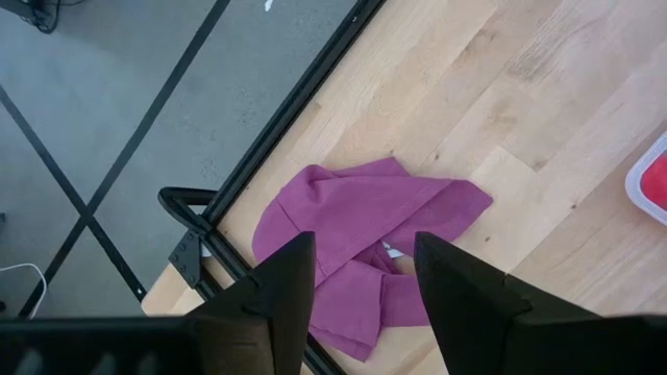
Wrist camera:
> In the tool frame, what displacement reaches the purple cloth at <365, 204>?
right 20 mm / down 84 mm / forward 243 mm
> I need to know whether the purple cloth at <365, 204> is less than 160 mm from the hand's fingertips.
no
